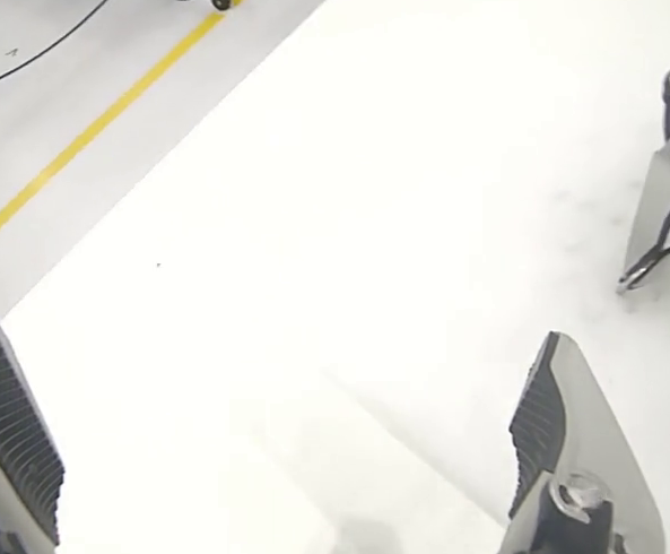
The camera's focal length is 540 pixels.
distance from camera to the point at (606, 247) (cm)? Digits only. 30.9
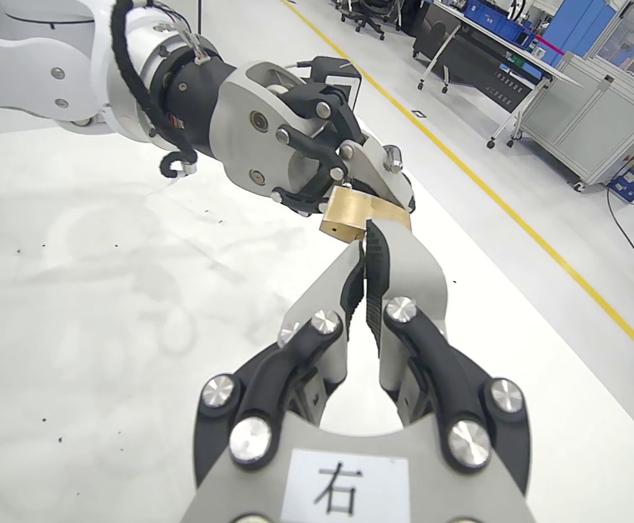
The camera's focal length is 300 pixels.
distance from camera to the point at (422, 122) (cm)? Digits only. 244.0
